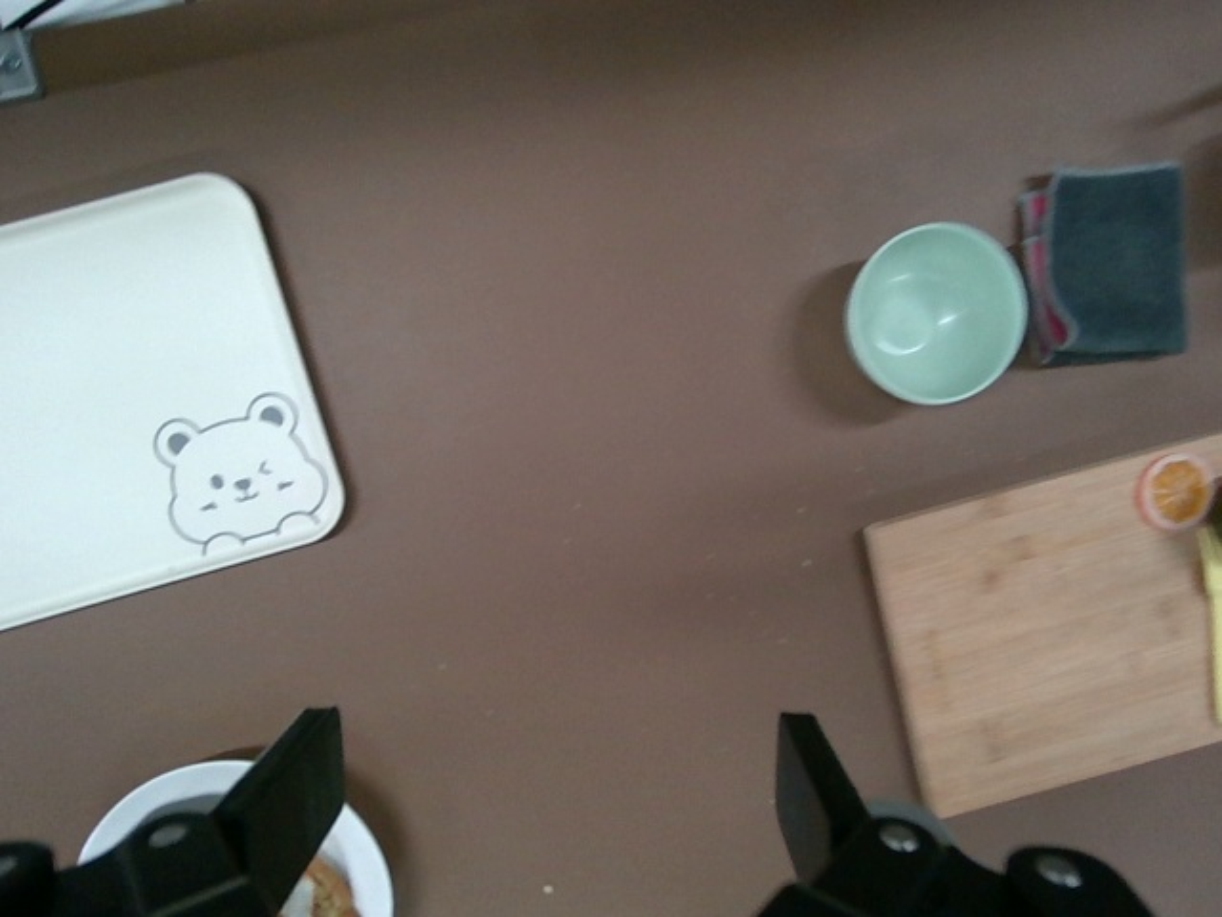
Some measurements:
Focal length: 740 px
Does the pale green bowl at [936, 316] measure less than 0.06 meters from side to side? Answer yes or no.
no
How far is the wooden cutting board at [1045, 619] from where the picture was taken?
0.558 meters
Please report the distance between the lens and the bread at [319, 889].
0.528 meters
Please report the distance between the lens and the pale green bowl at [936, 316].
0.532 meters
